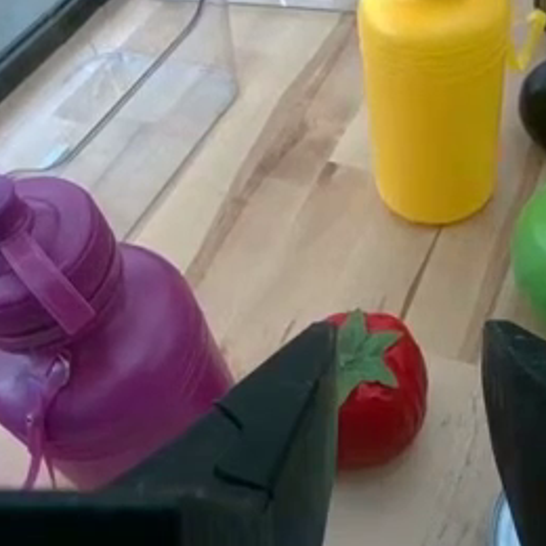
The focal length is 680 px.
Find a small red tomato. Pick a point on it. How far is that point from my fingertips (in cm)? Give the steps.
Where the fingertips would meet: pixel (415, 345), depth: about 11.0 cm
Small red tomato: pixel (381, 366), depth: about 27.9 cm
Ahead = object depth - fingertip depth = 27.9 - 11.0 = 16.9 cm
Right of the fingertips: about 0.2 cm
Down from the fingertips: about 3.8 cm
Straight-line distance = sqrt(ahead^2 + right^2 + down^2) = sqrt(16.9^2 + 0.2^2 + 3.8^2) = 17.3 cm
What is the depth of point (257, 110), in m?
0.487
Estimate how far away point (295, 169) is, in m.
0.445
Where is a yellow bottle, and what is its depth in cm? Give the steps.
Location: (433, 19)
Opposite edges: (360, 37), (507, 37)
Apparent span = 507 - 360 = 147 px
Physical span: about 6.9 cm
Distance = focal length * physical span / apparent span = 680 * 6.9 / 147 = 31.9 cm
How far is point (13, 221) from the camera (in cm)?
16.9
